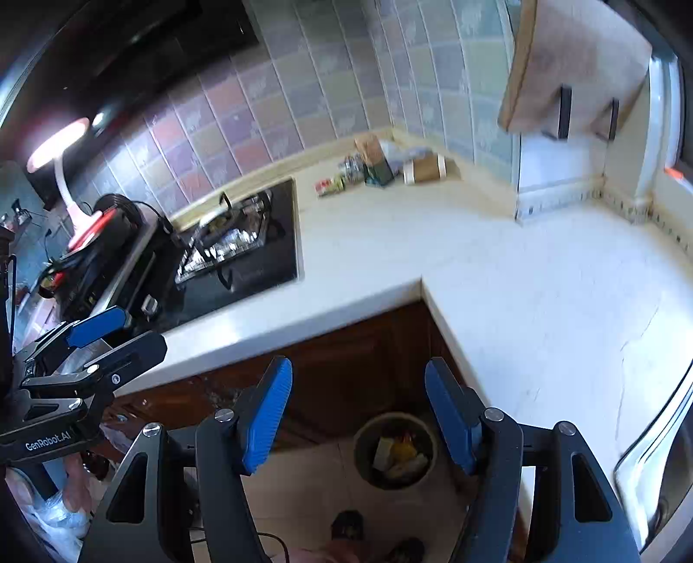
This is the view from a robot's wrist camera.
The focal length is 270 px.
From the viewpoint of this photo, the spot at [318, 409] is 63.8 cm away.
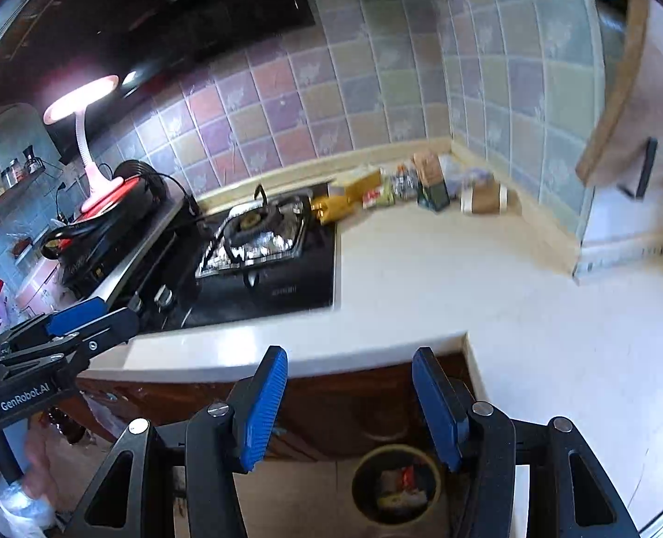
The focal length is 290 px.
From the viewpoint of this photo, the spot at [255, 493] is 81.1 cm away.
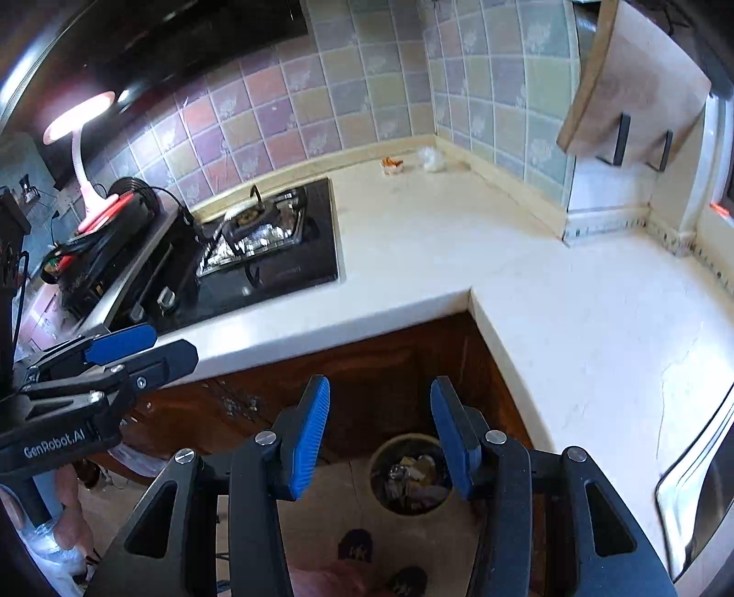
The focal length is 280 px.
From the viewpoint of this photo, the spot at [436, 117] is 65.6 cm away.
